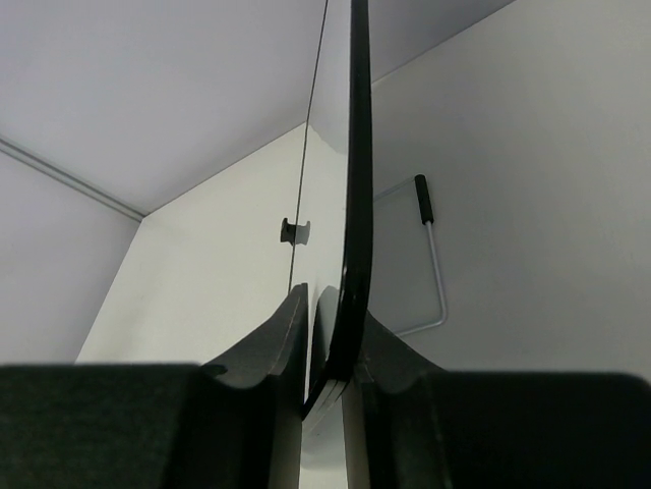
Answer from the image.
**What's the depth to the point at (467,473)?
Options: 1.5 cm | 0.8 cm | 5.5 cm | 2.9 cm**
2.9 cm

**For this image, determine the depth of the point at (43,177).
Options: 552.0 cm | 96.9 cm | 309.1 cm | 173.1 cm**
96.9 cm

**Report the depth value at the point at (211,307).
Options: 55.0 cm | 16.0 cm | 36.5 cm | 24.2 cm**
55.0 cm

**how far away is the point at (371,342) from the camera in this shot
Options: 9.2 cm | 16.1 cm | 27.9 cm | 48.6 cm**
9.2 cm

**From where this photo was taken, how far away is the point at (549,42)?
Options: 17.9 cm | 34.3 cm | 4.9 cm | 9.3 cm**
34.3 cm

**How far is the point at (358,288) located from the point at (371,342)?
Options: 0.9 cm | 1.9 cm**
1.9 cm

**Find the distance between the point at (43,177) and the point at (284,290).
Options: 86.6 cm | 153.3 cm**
86.6 cm

